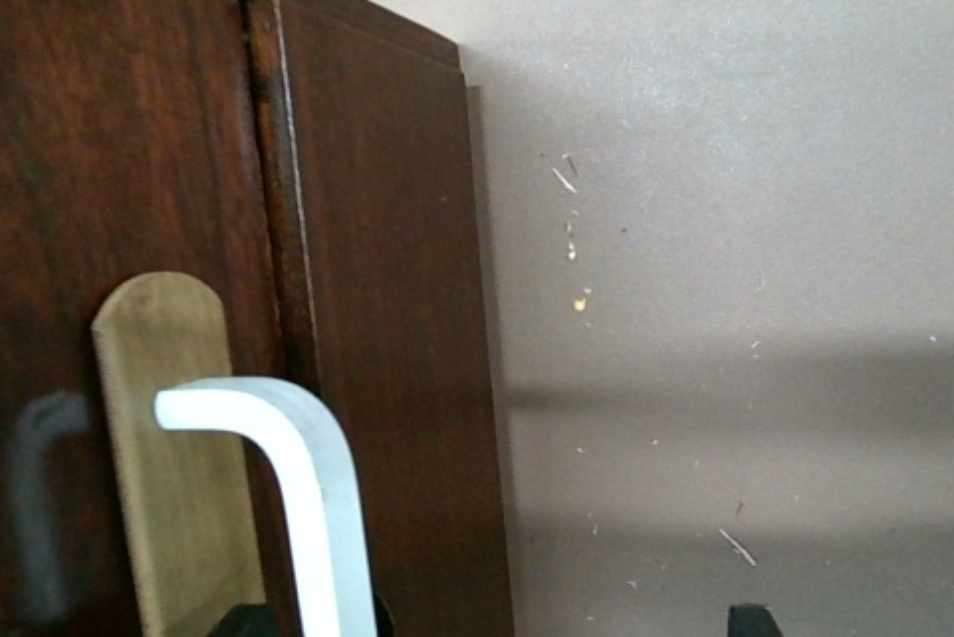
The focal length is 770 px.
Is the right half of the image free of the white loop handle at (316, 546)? yes
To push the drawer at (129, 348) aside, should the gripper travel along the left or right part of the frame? left
